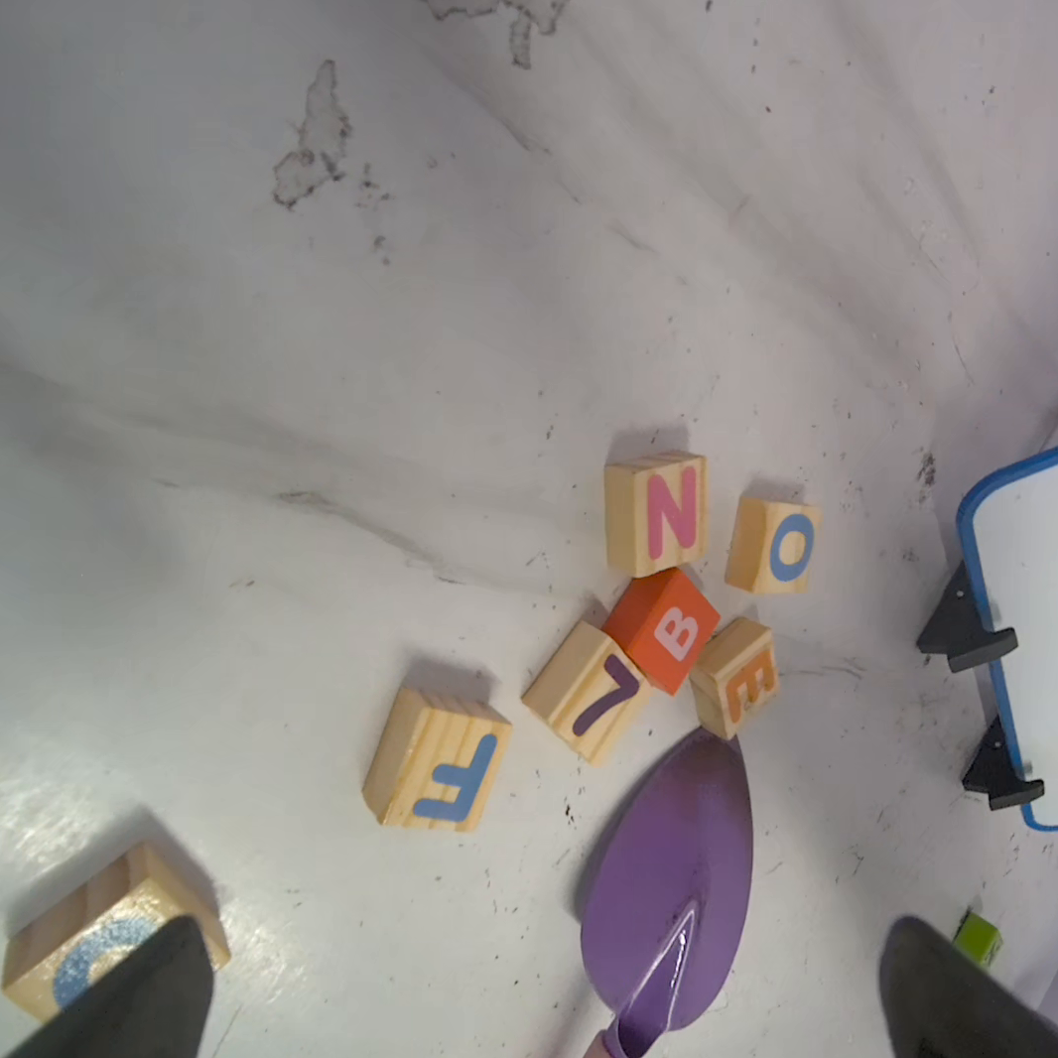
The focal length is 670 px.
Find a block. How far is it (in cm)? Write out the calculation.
Location: (586, 695)
Edge pixels: (557, 734), (621, 652)
Apparent span = √((621 - 557)² + (734 - 652)²) = 104 px
Real span ≈ 2.9 cm
Depth = focal length × real span / apparent span = 670 × 2.9 / 104 = 18.7 cm
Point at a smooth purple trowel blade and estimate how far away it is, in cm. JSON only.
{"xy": [679, 856], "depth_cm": 23.1}
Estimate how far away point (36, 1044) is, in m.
0.07
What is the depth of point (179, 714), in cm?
14.6
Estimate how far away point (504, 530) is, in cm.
18.2
